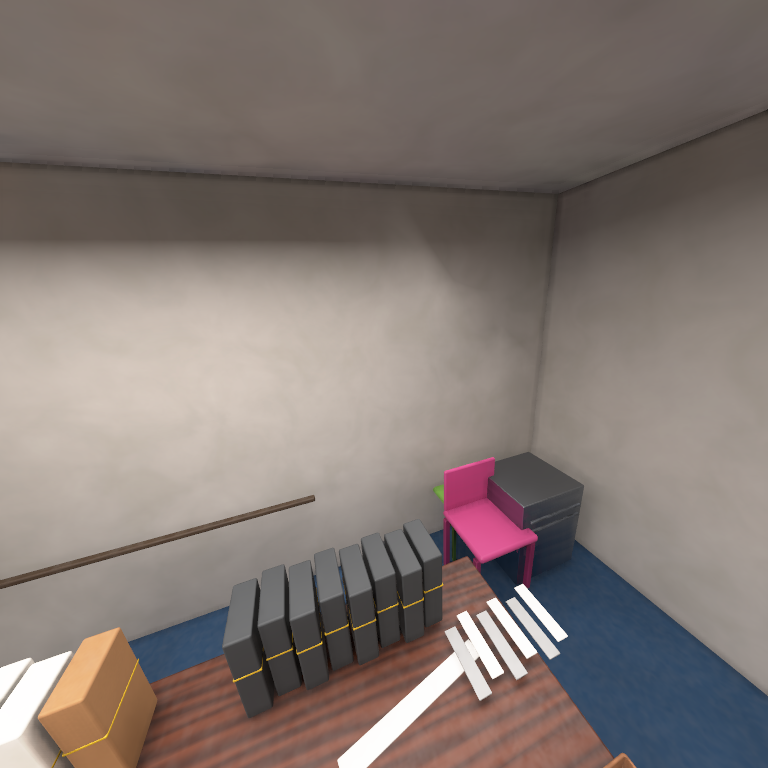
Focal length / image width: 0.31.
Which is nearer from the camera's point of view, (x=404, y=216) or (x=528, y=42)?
(x=528, y=42)

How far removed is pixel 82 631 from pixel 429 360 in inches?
111.02

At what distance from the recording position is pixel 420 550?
3.488 feet

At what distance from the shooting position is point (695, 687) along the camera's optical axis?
145.3 cm

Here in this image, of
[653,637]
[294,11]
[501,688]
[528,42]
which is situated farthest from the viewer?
[653,637]

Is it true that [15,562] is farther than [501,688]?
Yes

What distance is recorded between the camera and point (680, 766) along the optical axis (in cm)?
122.2

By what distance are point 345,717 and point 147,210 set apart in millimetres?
2196

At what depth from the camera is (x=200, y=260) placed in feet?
4.67

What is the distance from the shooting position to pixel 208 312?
149.5 centimetres

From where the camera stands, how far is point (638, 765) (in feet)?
4.04

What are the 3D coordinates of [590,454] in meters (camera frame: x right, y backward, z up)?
(1.567, -2.091, -0.535)

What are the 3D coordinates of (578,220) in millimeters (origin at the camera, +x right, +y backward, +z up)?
(1344, -1903, 1130)

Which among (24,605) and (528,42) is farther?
(24,605)

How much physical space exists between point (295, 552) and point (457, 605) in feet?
4.45

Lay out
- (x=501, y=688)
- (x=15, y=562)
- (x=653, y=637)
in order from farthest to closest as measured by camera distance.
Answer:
(x=653, y=637)
(x=15, y=562)
(x=501, y=688)

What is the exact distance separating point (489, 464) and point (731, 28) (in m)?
2.07

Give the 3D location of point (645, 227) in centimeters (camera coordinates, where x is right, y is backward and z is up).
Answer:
(148.9, -156.9, 89.1)

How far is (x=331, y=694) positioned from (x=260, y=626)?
397mm

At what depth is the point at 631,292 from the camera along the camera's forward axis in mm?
1681

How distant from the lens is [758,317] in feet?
4.08

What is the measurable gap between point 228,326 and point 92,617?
6.631 ft

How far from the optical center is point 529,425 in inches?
100.36
